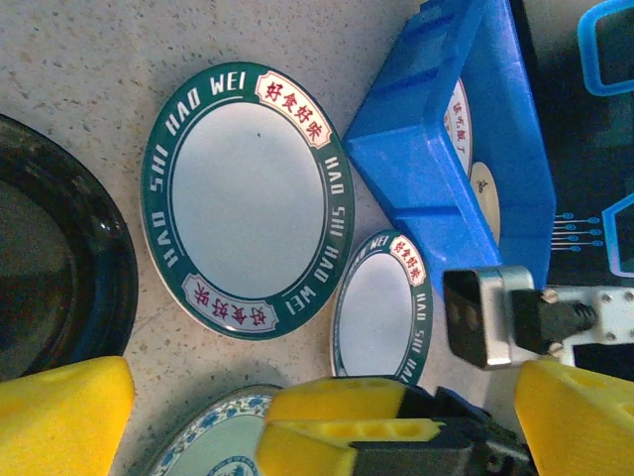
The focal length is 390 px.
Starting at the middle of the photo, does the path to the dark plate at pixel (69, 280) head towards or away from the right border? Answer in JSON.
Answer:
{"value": "away from"}
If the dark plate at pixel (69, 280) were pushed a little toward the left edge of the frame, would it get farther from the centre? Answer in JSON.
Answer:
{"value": "yes"}
